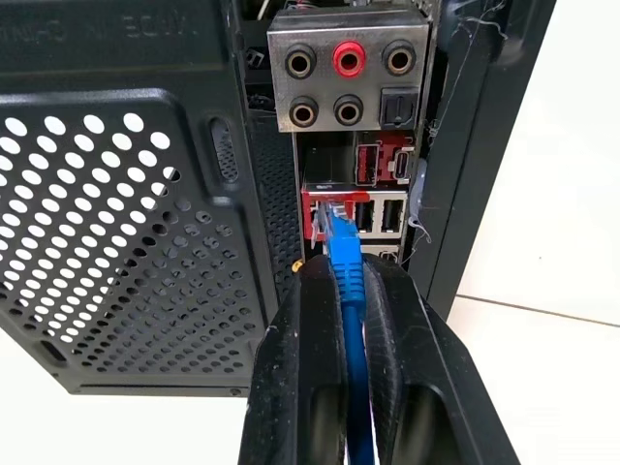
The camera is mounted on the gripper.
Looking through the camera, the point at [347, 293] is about 9 centimeters away.
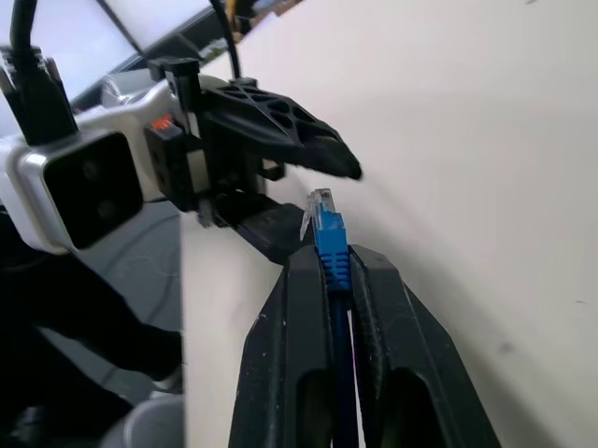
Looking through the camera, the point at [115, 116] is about 17 centimeters away.
